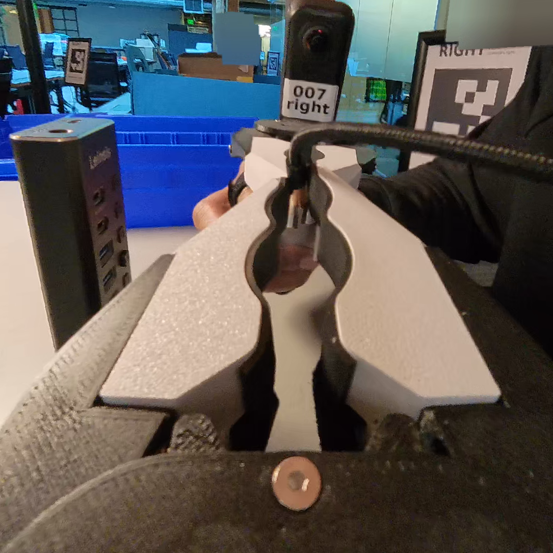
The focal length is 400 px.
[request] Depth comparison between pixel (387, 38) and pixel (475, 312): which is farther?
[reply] Pixel (387, 38).
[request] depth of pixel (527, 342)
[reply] ~0.074m.
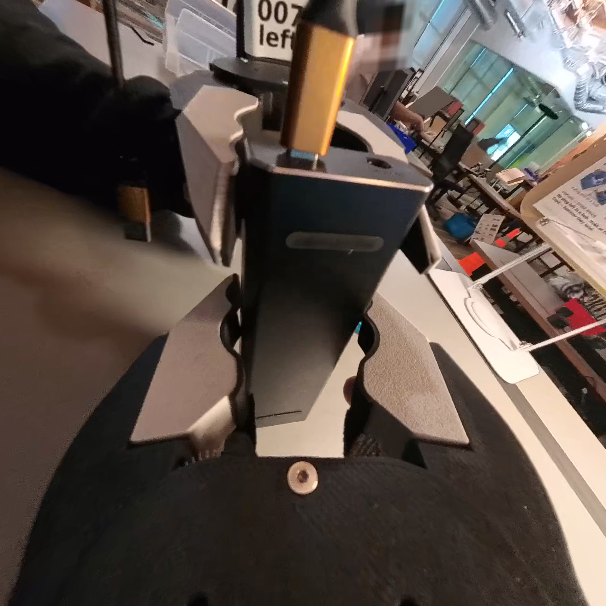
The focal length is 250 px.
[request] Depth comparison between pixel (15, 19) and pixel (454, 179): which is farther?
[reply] Pixel (454, 179).
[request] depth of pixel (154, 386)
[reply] ~0.073m.
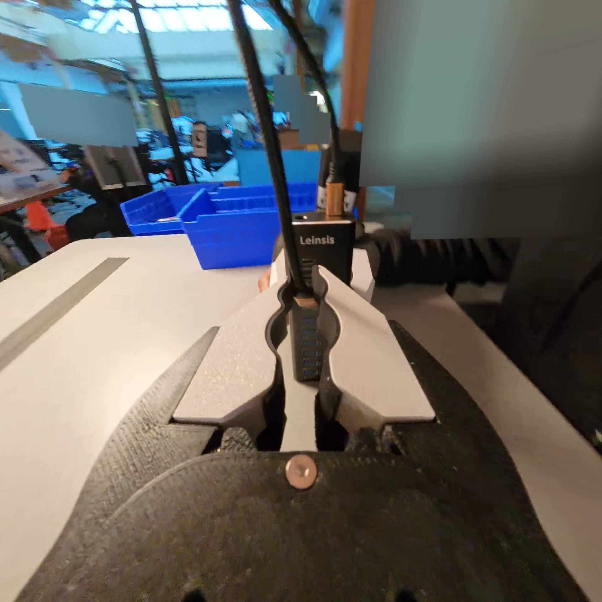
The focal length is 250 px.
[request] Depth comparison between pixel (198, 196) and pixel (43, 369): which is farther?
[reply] Pixel (198, 196).
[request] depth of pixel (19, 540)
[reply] ~0.166m.
